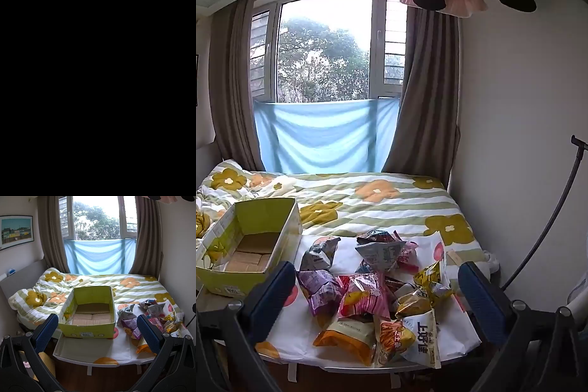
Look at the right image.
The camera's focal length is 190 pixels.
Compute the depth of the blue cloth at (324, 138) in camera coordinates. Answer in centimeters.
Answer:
Around 157.3 cm.
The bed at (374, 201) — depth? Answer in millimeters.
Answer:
Around 1164 mm.
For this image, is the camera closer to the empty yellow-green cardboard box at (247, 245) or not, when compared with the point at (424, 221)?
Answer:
Yes.
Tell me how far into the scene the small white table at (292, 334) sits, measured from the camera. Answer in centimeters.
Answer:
Around 29.3 cm.
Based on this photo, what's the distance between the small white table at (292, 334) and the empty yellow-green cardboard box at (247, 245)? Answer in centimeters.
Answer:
Around 35.0 cm.
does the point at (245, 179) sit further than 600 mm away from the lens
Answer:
Yes.
